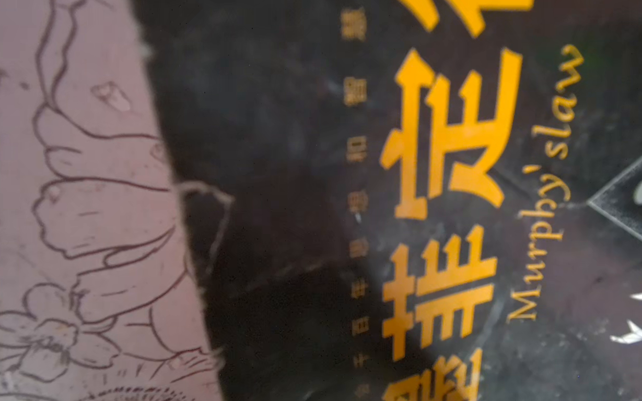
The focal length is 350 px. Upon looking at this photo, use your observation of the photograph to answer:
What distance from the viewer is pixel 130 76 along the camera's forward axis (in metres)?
0.084

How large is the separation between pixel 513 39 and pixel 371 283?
1.86 inches

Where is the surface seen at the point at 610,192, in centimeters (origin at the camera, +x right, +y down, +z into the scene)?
(6.5, -0.2, 7.3)

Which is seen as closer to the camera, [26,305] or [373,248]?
[373,248]

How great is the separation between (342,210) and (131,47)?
0.193 feet

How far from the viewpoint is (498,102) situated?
0.203ft

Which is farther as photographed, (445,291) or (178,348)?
(178,348)

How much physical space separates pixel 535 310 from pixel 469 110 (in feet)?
0.160

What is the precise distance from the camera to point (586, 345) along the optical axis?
0.277ft

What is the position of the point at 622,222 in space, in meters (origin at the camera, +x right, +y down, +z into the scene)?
(0.071, 0.005, 0.076)

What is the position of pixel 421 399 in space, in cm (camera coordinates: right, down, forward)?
(2.4, 4.3, 7.7)

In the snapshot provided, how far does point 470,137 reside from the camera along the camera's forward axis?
63 millimetres

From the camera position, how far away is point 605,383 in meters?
0.090

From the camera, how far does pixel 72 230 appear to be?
8.6 cm

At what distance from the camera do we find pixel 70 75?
0.081 m

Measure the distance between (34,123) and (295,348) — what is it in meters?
0.071

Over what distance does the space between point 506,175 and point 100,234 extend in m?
0.091

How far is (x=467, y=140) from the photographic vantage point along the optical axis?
0.205 ft

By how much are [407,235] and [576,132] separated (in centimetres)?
4.0

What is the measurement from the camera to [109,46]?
0.082m
